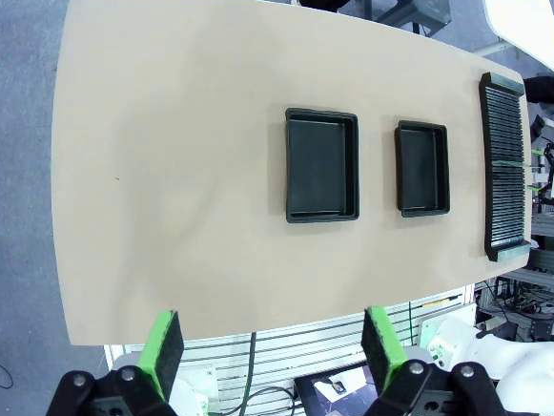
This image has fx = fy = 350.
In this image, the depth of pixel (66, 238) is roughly 18.5 in.
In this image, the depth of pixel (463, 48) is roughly 76.1 in.
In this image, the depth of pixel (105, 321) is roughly 19.6 in.
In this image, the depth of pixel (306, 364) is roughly 30.8 in.
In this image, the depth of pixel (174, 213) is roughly 20.8 in.
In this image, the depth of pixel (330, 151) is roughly 24.0 in.
